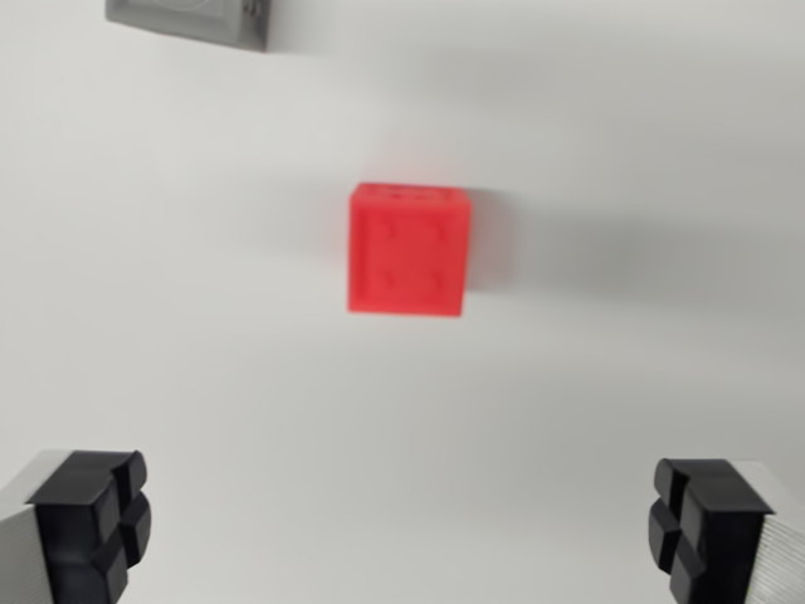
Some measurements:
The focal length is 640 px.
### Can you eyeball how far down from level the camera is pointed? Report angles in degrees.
73

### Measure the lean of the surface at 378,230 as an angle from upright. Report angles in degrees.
89

